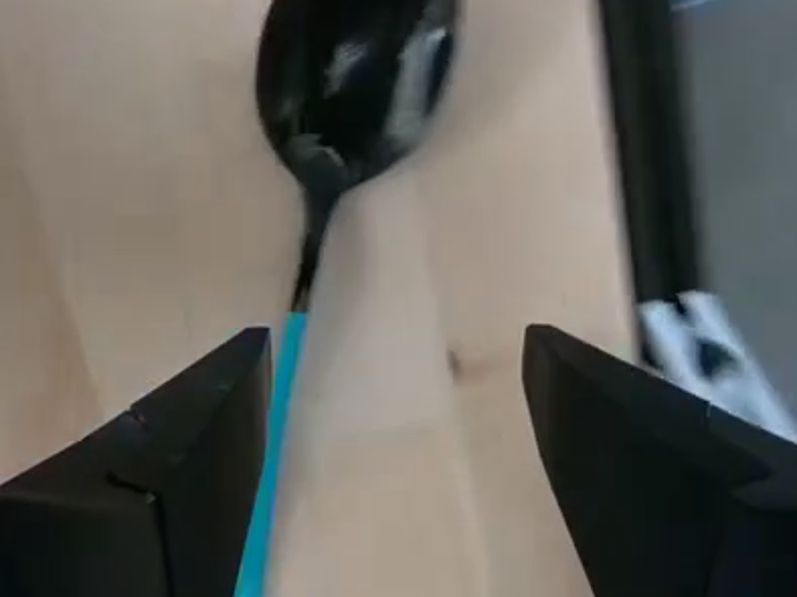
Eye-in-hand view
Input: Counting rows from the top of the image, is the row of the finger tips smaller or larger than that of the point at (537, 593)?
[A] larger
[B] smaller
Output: [B] smaller
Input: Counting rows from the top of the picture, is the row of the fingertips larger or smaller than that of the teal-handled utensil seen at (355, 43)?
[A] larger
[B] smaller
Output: [A] larger
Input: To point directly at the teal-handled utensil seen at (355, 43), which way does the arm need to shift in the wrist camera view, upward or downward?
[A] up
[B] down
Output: [A] up
